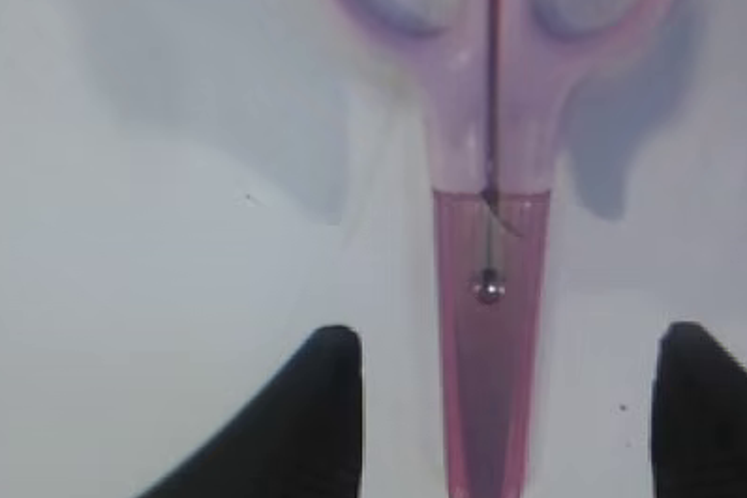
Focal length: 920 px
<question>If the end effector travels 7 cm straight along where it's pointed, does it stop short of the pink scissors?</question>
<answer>No</answer>
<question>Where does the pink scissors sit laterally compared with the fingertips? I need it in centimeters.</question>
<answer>Left: 0.2 cm</answer>
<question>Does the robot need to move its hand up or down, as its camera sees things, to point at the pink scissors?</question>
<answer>Up</answer>
